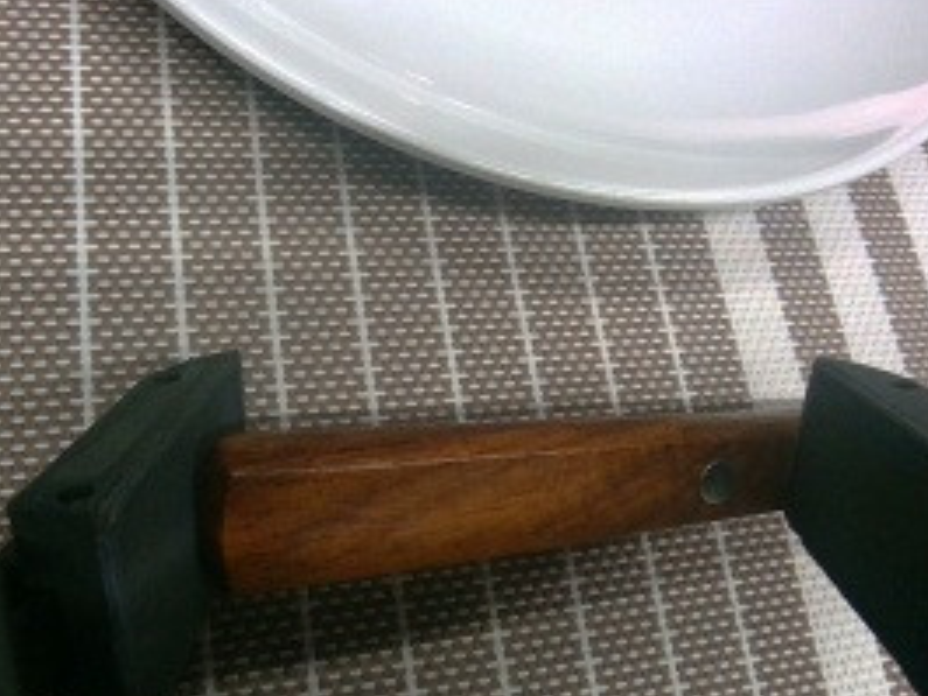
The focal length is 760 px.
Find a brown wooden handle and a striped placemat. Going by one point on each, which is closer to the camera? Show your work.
Brown wooden handle: at (355, 505), depth ≈ 7.7 cm
Striped placemat: at (33, 211), depth ≈ 10.7 cm
Comparison: 7.7 < 10.7
Closer to the camera: brown wooden handle
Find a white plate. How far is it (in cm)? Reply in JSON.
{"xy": [639, 82], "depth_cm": 13.3}
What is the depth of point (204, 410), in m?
0.078
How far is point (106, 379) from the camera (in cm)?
10.3
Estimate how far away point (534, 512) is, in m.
0.083
